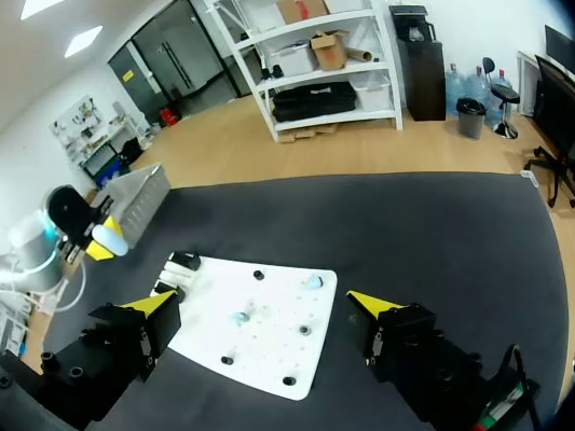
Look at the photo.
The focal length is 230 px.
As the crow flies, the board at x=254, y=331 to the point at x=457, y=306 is twenty-five centimetres.
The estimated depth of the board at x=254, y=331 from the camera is twenty-five centimetres.
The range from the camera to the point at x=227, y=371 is twenty-two centimetres.
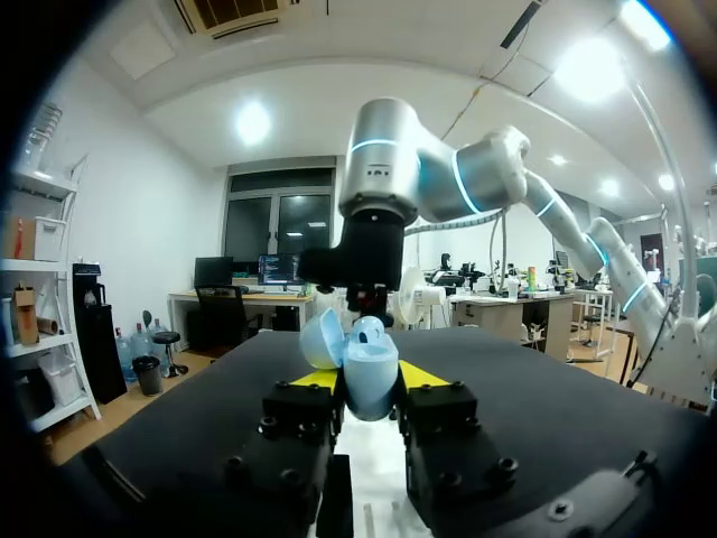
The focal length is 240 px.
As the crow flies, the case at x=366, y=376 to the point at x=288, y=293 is two hundred nineteen centimetres.
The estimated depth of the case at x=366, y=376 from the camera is ten centimetres.
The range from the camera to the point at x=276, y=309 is two hundred eight centimetres.
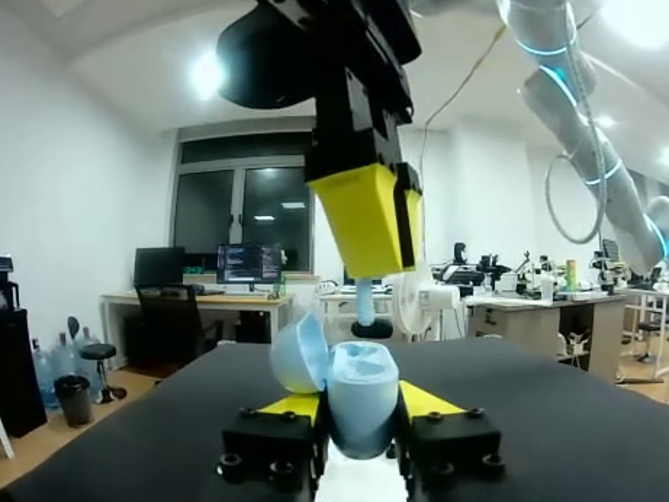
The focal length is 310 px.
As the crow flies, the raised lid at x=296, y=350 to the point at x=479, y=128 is three hundred sixteen centimetres.
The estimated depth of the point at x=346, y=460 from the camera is twenty-two centimetres.
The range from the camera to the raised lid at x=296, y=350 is eleven centimetres.
